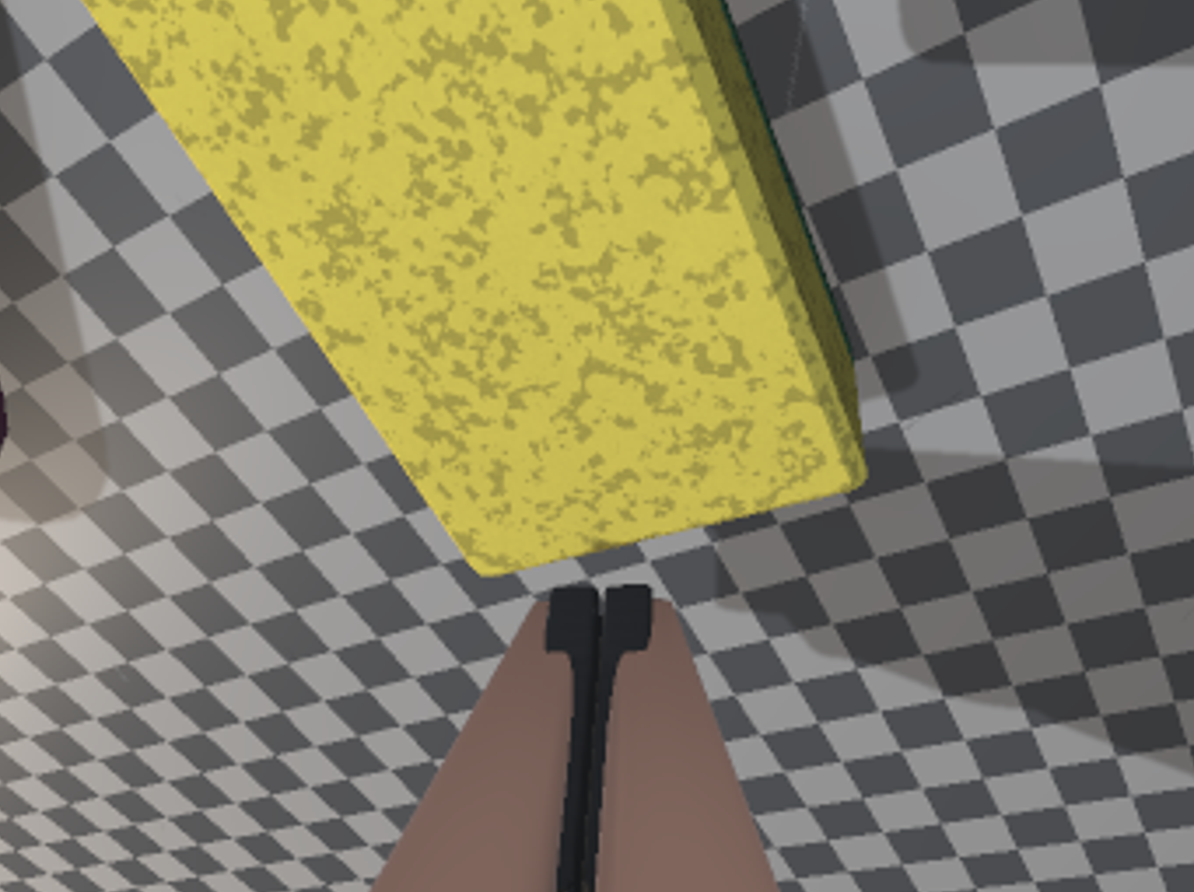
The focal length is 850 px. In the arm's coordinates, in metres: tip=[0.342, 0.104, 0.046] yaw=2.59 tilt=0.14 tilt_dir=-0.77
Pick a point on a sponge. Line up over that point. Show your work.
Sponge: at (495, 134)
Spot straight below the gripper: (653, 438)
Error right in the image: about -0.008 m
Error up in the image: about 0.059 m
Image right, in the arm's axes = (cos(yaw), sin(yaw)) = (cos(2.59), sin(2.59)) = (-0.852, 0.524)
Image up, in the arm's axes = (-sin(yaw), cos(yaw)) = (-0.524, -0.852)
Move = error right * image right + error up * image up = -0.008 * (-0.852, 0.524) + 0.059 * (-0.524, -0.852) = (-0.024, -0.054) m
Target = tip + move = (0.342, 0.104) + (-0.024, -0.054) = (0.318, 0.050) m
Distance to move = sqrt((-0.024)^2 + (-0.054)^2) = 0.059 m
Lined up before the move (within 0.02 m)? 0.059 >= 0.02, so no
